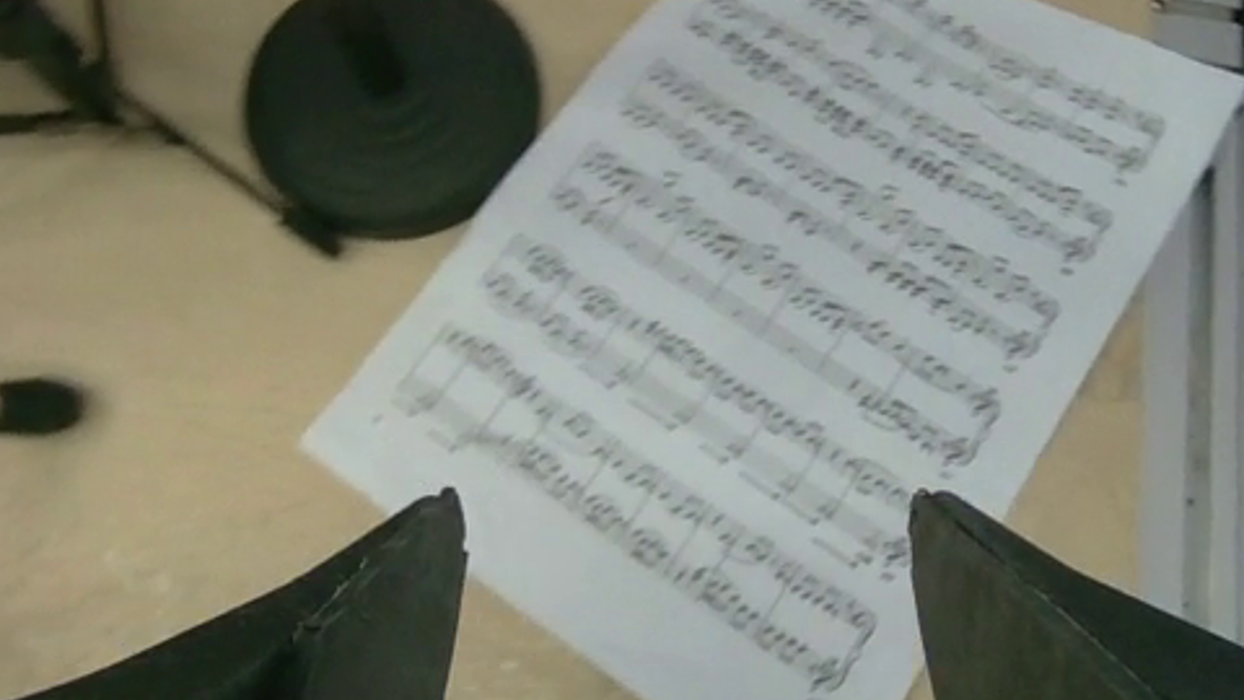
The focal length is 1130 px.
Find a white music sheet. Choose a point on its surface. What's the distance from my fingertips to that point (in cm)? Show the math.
Where the fingertips would meet: at (686, 522), depth ~ 14.6 cm
White music sheet: at (763, 315), depth ~ 40.0 cm
Ahead = object depth - fingertip depth = 40.0 - 14.6 = 25.4 cm
Right of the fingertips ~ 2.3 cm
Down from the fingertips ~ -1.1 cm
Distance = sqrt(ahead**2 + right**2 + down**2) = sqrt(25.4**2 + 2.3**2 + (-1.1)**2) = 25.5 cm
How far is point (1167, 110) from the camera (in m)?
0.423
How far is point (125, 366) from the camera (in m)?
0.385
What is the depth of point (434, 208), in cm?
39.8
